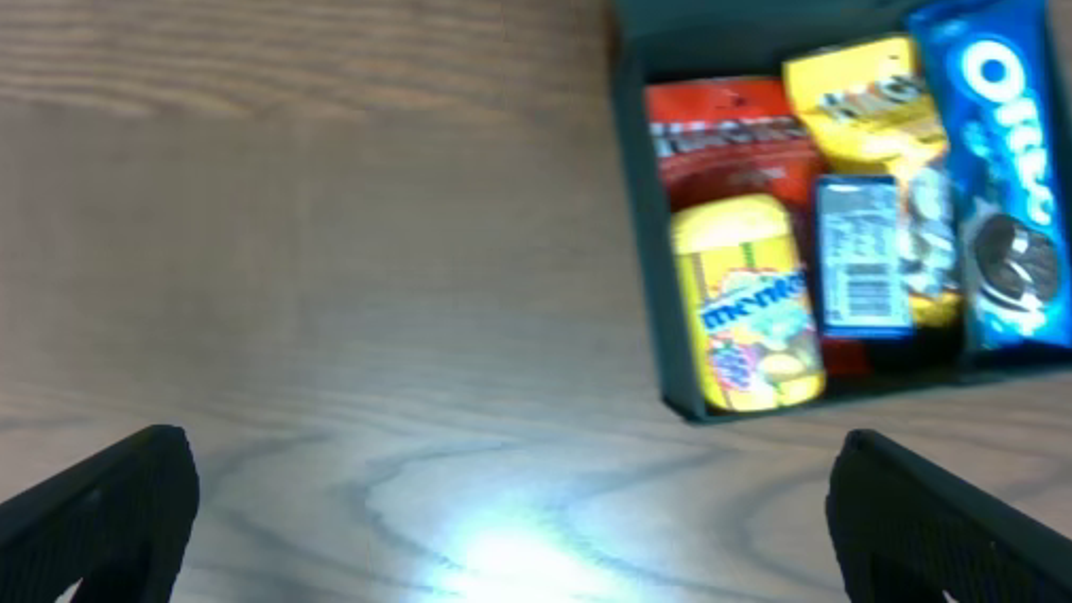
[request] From the image, estimate how long the yellow-lidded tub at pixel x=744, y=283 really is. A rough figure will do.
[reply] 4 inches
[request] I need the width of the yellow-lidded tub at pixel x=744, y=283. A rough figure will do.
[reply] 2 inches
[request] Work out how far the yellow-lidded tub at pixel x=744, y=283 is from the camera's viewpoint. A rough figure will do.
[reply] 12 inches
